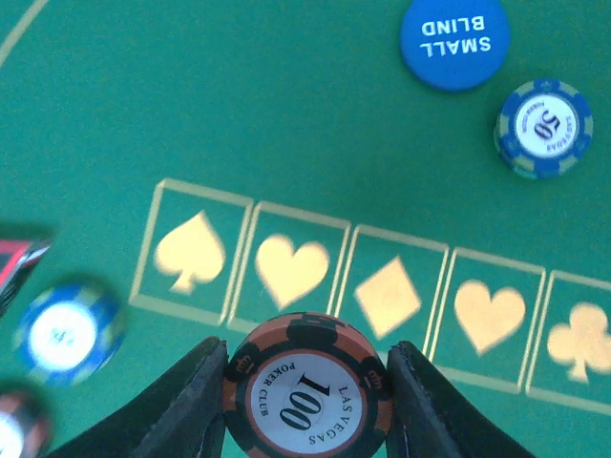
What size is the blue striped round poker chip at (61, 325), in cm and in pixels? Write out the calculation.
Actual size ≈ 4.0 cm
Edges: (36, 300), (102, 366)
Size in the image = √((102 − 36)² + (366 − 300)²) = 93 px
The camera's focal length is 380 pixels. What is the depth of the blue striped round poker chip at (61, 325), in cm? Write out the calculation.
Distance from the camera = focal length × actual size ÷ size in the image = 380 × 4.0 ÷ 93 = 16.3 cm
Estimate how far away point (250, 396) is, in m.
0.082
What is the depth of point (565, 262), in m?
0.167
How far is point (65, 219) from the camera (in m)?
0.168
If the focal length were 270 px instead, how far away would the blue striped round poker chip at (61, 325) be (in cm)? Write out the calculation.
Distance from the camera = focal length × actual size ÷ size in the image = 270 × 4.0 ÷ 93 = 11.6 cm
